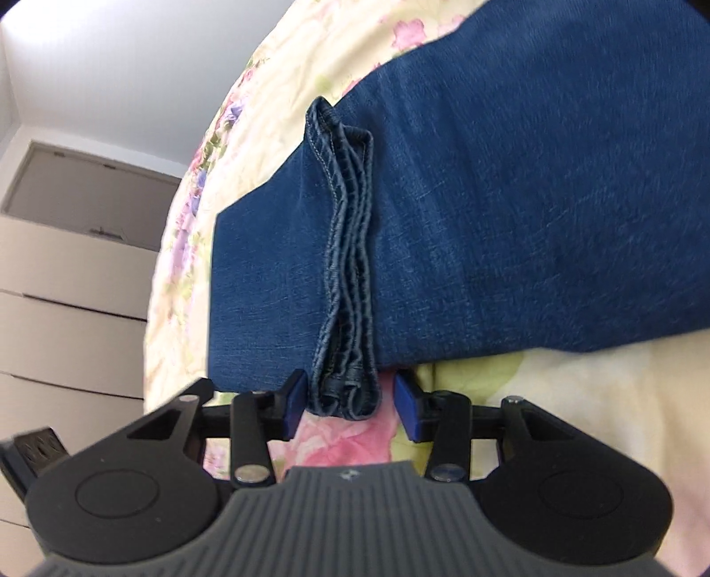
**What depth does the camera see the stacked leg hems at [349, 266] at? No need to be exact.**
Around 16 cm.

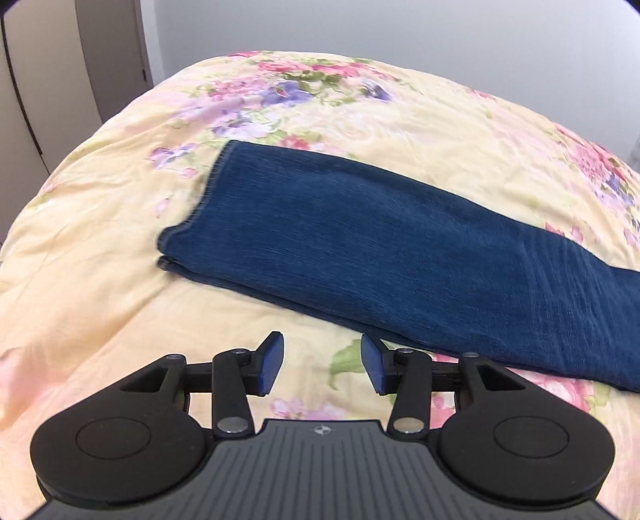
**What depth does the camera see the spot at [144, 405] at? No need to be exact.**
Around 6 cm.

